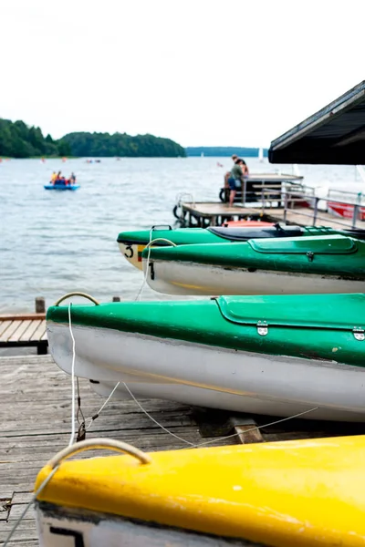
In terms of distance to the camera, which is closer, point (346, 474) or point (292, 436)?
point (346, 474)

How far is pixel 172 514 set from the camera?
6.66 ft

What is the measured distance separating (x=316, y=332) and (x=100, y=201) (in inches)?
1584

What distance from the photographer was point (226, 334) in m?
4.10

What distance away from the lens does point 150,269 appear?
7.48 meters

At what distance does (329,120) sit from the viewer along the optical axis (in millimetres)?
4723

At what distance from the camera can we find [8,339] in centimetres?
725

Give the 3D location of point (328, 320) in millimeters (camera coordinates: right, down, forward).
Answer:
(1216, 393, 4199)

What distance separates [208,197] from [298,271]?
40.5 m

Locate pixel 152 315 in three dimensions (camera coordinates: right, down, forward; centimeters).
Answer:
(-25, 36, 425)

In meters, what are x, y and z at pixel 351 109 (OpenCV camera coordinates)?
(1.49, -1.44, 4.41)

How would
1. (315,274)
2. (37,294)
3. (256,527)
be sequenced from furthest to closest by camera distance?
(37,294), (315,274), (256,527)

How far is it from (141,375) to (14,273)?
14804mm

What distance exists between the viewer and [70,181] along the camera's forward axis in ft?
163

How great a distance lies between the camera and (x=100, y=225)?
29.5m

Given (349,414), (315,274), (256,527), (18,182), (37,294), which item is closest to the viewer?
(256,527)

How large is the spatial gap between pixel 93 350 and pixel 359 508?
8.87 ft

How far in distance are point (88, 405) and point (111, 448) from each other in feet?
9.76

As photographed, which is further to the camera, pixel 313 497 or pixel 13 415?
pixel 13 415

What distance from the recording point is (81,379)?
18.6 ft

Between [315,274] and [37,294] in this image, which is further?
[37,294]

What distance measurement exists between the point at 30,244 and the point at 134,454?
22.4 meters

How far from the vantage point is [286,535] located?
199 centimetres
